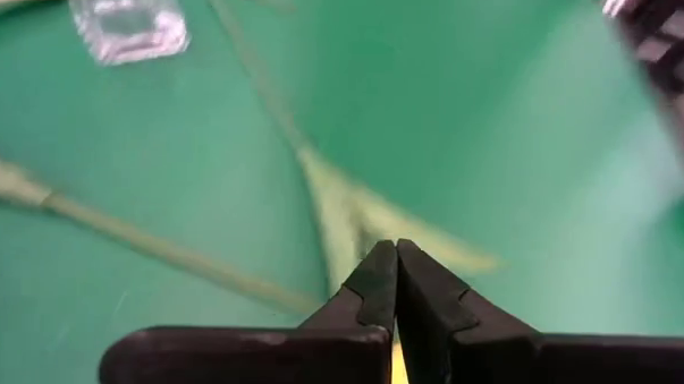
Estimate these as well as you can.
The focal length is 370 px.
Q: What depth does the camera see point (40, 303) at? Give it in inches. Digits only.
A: 5.4
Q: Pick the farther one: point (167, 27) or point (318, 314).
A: point (167, 27)
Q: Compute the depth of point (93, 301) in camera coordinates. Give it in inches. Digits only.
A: 5.6
